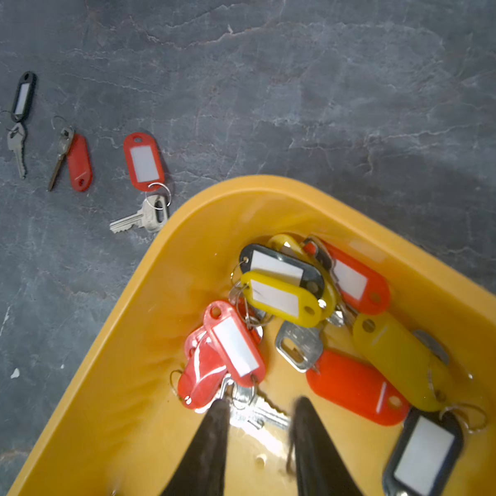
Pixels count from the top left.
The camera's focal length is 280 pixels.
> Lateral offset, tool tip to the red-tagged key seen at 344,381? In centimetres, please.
Right 4.1 cm
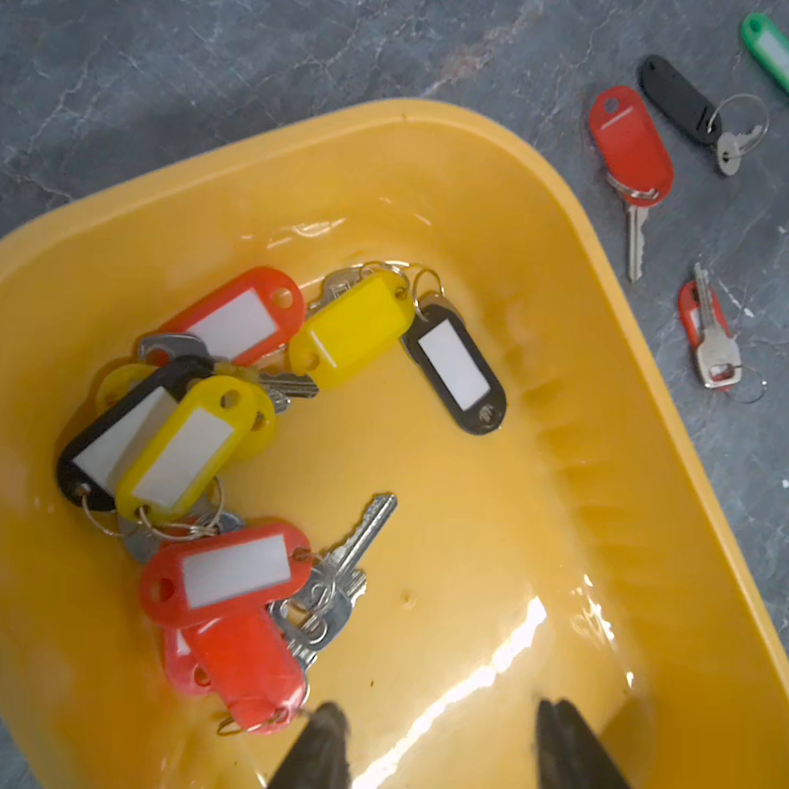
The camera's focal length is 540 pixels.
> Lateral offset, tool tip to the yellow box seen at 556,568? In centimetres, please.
Right 4.5 cm
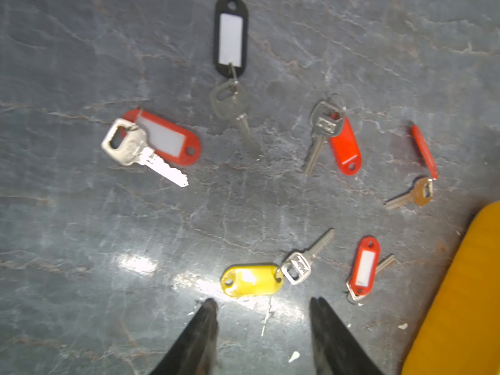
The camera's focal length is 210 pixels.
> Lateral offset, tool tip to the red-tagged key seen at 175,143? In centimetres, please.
Left 5.7 cm
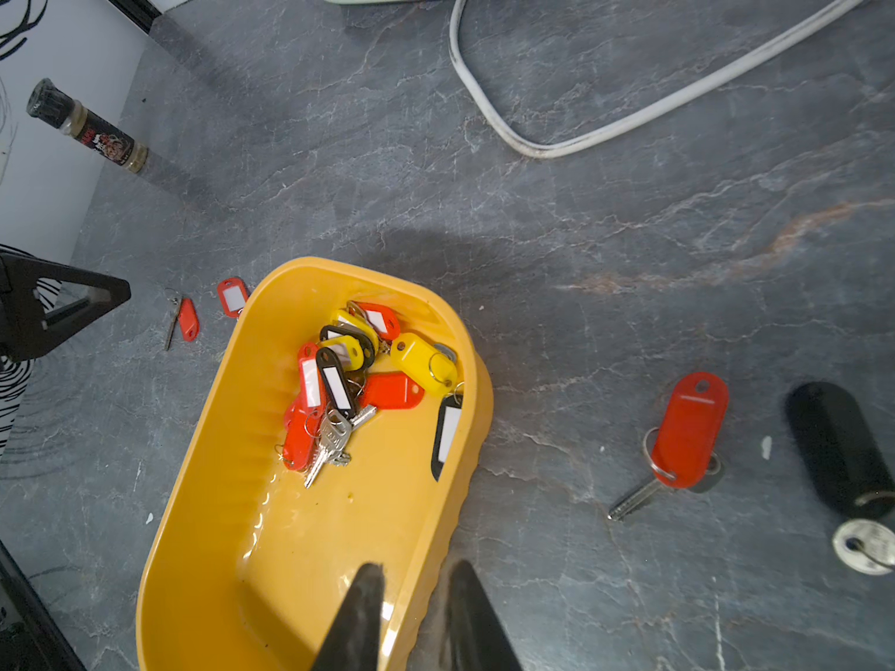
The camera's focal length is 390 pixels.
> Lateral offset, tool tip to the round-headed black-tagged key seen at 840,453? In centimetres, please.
Right 16.1 cm
